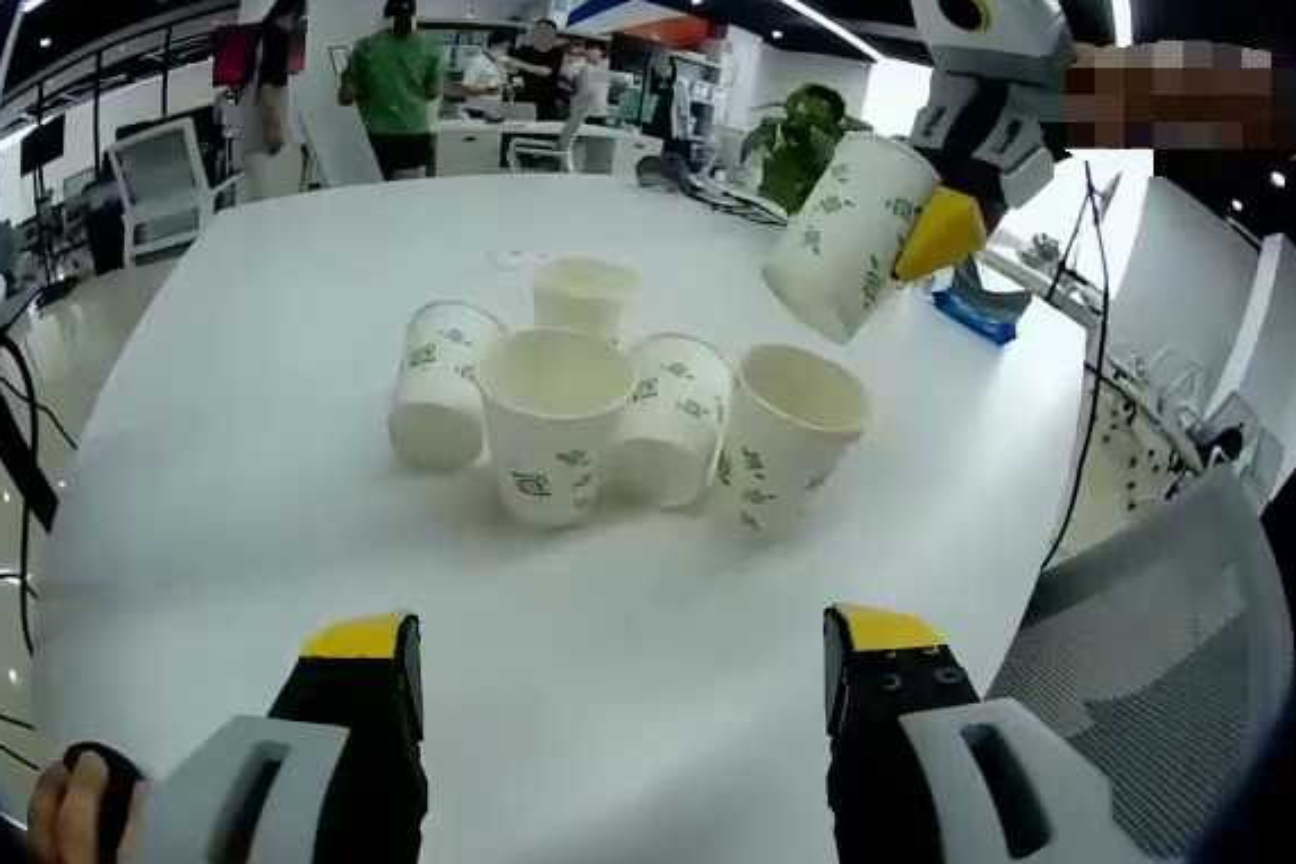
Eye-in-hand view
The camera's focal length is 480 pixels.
<question>If the robot finishes with the potted plant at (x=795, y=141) and moves on to the paper cup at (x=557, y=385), is its sideways motion in the image to the right or left?</question>
<answer>Left</answer>
<question>Which direction, left or right, is a sideways-moving arm going if it passes over the potted plant before the paper cup?</question>
<answer>Left</answer>
<question>Sorting objects by depth in ascending order, with depth measured from the camera, which comes first, the potted plant or the paper cup?</question>
<answer>The paper cup</answer>
<question>If depth keying removed only the more distant of the paper cup and the potted plant, would the potted plant disappear from the picture?</question>
<answer>Yes</answer>
